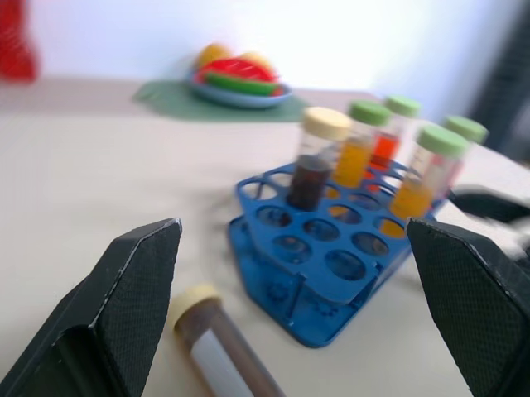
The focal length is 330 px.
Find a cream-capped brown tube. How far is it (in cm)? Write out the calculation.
Location: (233, 371)
Endpoints: (197, 367), (243, 337)
Apparent span = sqrt((243 - 197)^2 + (367 - 337)^2) = 55 px
Physical span ≈ 2.9 cm
Depth = focal length * physical span / apparent span = 330 * 2.9 / 55 = 17.4 cm
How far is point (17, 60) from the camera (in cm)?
49.7
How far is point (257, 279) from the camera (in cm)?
24.3
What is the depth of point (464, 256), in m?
0.073
